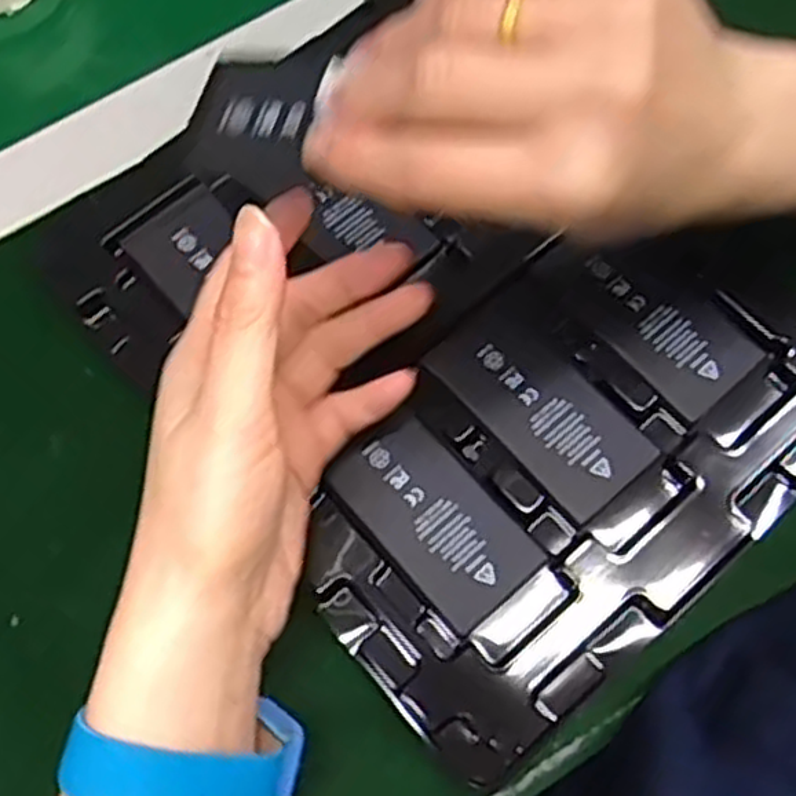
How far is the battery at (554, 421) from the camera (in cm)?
35.2
